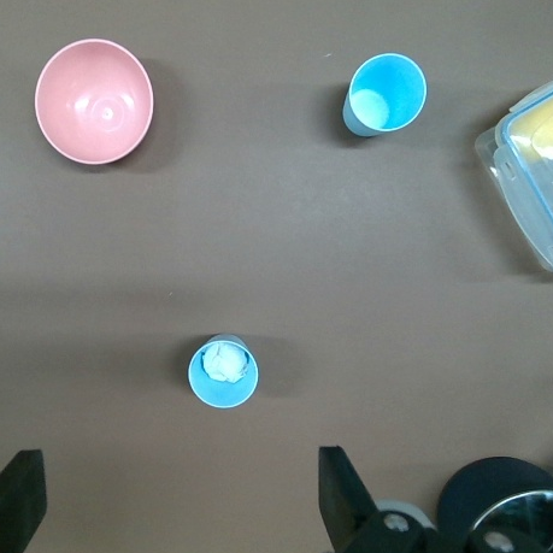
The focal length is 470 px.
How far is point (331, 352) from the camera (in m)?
0.583
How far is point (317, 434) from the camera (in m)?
0.597
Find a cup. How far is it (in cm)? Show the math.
Position in the image: (388, 88)
Edge pixels: (384, 54), (384, 133)
Span in the image = 133 - 54 = 79 px
Real span: about 8.4 cm
Distance from the camera = focal length * real span / span in the image = 470 * 8.4 / 79 = 50.0 cm
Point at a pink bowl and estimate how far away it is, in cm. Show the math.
Position in the image: (94, 100)
Edge pixels: (50, 58), (136, 144)
Span in the image = sqrt((136 - 50)^2 + (144 - 58)^2) = 122 px
Real span: about 13.2 cm
Distance from the camera = focal length * real span / span in the image = 470 * 13.2 / 122 = 50.9 cm
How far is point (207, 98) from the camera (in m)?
0.555
